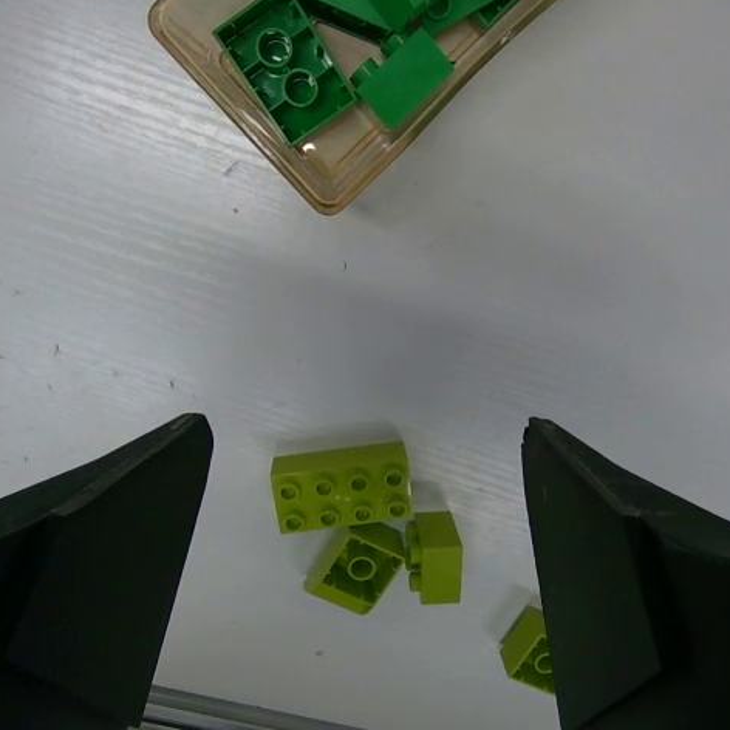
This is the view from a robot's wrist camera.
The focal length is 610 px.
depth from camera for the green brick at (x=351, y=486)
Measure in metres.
0.274 metres
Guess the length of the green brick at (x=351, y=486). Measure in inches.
2.4 inches
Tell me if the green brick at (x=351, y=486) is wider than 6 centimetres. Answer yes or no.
No
